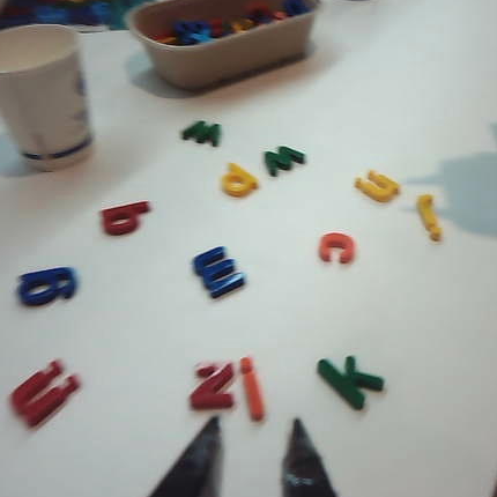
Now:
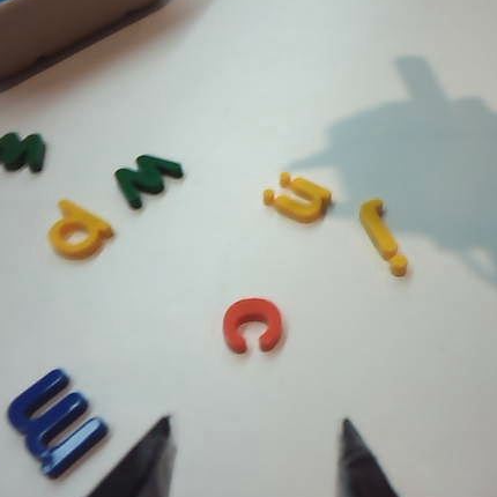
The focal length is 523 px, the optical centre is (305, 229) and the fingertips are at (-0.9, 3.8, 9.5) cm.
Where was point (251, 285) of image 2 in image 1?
[338, 228]
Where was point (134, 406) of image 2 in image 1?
[259, 274]
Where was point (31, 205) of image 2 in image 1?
[209, 163]
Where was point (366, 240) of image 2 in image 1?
[417, 217]
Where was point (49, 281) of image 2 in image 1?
[217, 205]
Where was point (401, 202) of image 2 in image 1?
[449, 201]
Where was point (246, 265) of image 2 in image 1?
[337, 217]
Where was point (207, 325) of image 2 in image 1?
[308, 244]
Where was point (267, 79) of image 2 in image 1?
[370, 114]
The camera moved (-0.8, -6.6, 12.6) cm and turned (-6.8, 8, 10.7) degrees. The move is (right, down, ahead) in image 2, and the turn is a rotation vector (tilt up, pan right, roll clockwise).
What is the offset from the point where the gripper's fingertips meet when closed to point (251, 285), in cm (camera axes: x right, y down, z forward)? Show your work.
Match in image 1: (338, 228)
Lens distortion: small
Corrected for the turn = (338, 228) rotated by (6.8, -8, -10.7) degrees = (259, 167)
Shift in y = 167 - 285 = -118 px
Pixels from centre = 167 - 229 = -62 px
Depth = (focal length * move down - pixels from centre * move ahead) / shift = (523 * (-6.6) - (-62) * 12.6) / (-118) = (-3451.8 - (-781.2)) / (-118) = -2670.6 / (-118) = 22.6 cm
Right of the camera = (x - centre x) * depth / focal length = (251 - 305) * 22.6 / 523 = -2.3 cm
Down from the camera = (y - centre y) * depth / focal length = (285 - 229) * 22.6 / 523 = 2.4 cm
Offset = (right, down, depth) - fingertips = (-2.3, 2.4, 22.6) - (-0.9, 3.8, 9.5) = (-1.4, -1.4, 13.1) cm
Between the fingers? no
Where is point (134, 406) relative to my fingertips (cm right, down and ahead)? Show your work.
Match in image 1: (259, 274)
Lens distortion: small
Corrected for the turn = (259, 274) rotated by (6.8, -8, -10.7) degrees = (188, 227)
Shift in y = 227 - 406 = -179 px
Pixels from centre = 227 - 229 = -2 px
Depth = (focal length * move down - pixels from centre * move ahead) / shift = (523 * (-6.6) - (-2) * 12.6) / (-179) = (-3451.8 - (-25.2)) / (-179) = -3426.6 / (-179) = 19.1 cm
Right of the camera = (x - centre x) * depth / focal length = (134 - 305) * 19.1 / 523 = -6.2 cm
Down from the camera = (y - centre y) * depth / focal length = (406 - 229) * 19.1 / 523 = 6.5 cm
Offset = (right, down, depth) - fingertips = (-6.2, 6.5, 19.1) - (-0.9, 3.8, 9.5) = (-5.3, 2.7, 9.6) cm
Between the fingers? no
